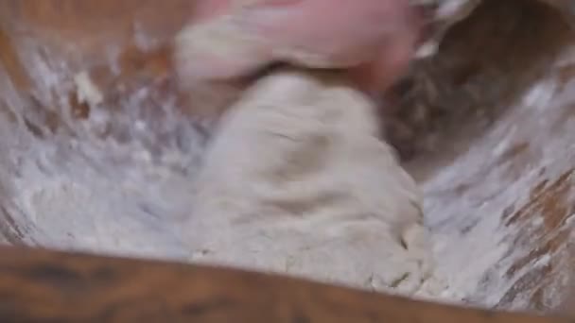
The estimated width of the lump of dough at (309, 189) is 4.7in.
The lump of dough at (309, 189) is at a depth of 29.5in.
